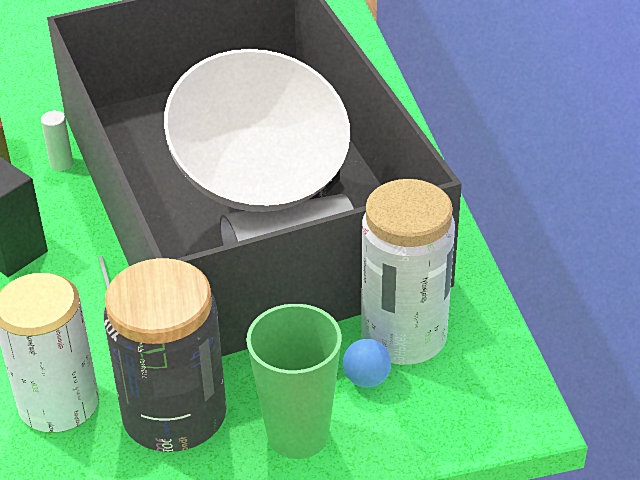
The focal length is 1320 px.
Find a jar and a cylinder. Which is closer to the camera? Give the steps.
Jar: at (165, 354), depth ≈ 96.3 cm
Cylinder: at (57, 140), depth ≈ 127.6 cm
Comparison: 96.3 < 127.6
Closer to the camera: jar
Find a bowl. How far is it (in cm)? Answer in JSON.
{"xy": [256, 129], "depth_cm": 121.2}
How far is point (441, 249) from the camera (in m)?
1.025
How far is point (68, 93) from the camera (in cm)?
128.6
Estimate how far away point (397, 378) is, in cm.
109.9
